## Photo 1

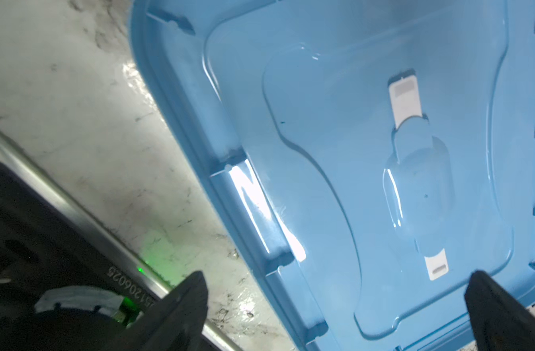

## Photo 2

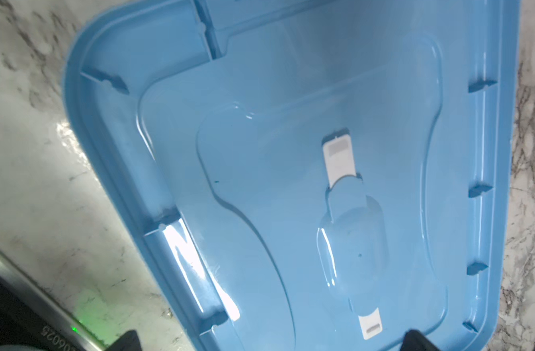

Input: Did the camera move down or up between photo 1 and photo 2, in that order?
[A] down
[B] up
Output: B
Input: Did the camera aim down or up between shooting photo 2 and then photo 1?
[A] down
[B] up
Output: A
